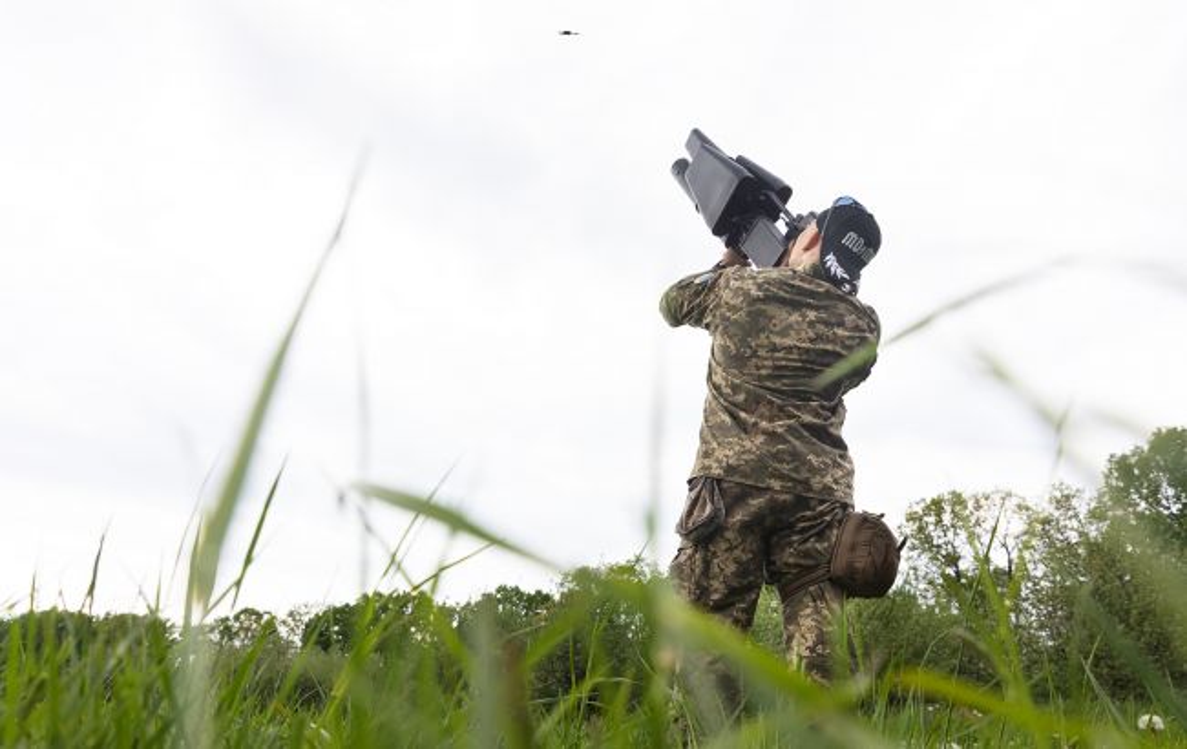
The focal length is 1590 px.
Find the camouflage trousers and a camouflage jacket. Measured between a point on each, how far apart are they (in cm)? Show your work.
Camouflage trousers: at (767, 559), depth ≈ 453.0 cm
Camouflage jacket: at (775, 375), depth ≈ 458.7 cm
Gap across the image ≈ 52.7 cm
Depth gap = 458.7 − 453.0 = 5.7 cm
Distance = √(gap across the image² + depth gap²) = √(52.7² + 5.7²) = 53.0 cm
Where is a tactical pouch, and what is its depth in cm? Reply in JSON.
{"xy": [857, 559], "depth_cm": 426.9}
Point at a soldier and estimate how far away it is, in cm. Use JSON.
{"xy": [777, 428], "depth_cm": 450.9}
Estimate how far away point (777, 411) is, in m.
4.554
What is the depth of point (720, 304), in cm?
475.7
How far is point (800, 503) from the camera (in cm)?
446.5
